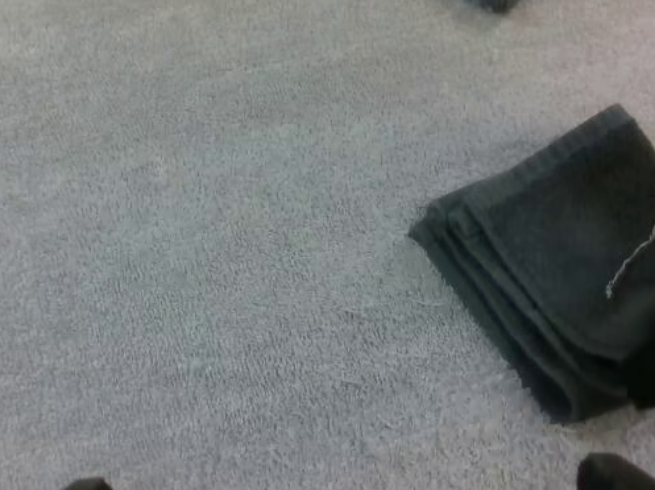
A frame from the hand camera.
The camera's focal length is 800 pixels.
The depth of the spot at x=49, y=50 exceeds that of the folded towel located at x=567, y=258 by 77 mm.
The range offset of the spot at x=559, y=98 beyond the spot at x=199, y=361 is 117 mm.
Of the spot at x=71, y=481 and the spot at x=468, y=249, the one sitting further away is the spot at x=468, y=249.
